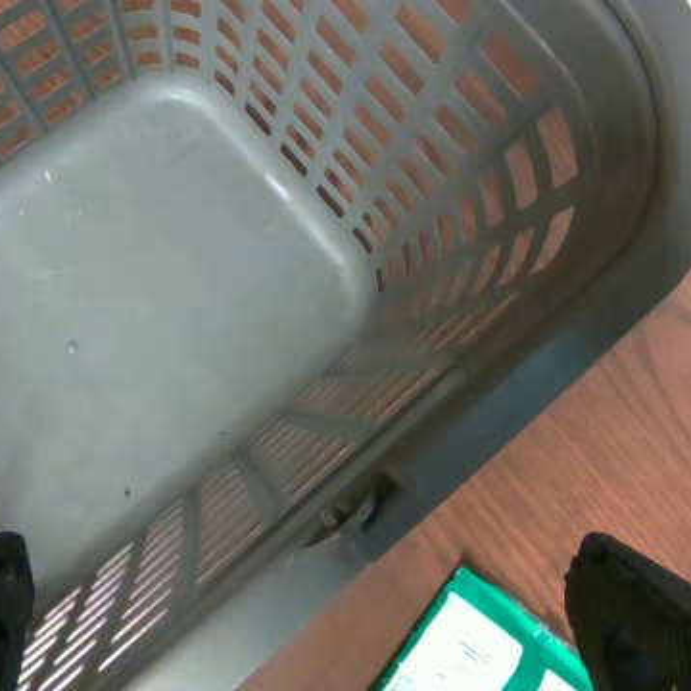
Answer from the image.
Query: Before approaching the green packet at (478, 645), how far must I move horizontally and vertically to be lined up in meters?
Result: 0.119 meters right / 0.284 meters down
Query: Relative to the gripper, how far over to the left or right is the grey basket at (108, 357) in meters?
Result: 0.123 meters left
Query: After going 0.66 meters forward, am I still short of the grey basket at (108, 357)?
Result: nope
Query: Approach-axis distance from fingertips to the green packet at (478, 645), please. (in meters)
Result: roughly 0.209 meters
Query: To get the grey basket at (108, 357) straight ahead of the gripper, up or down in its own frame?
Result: down
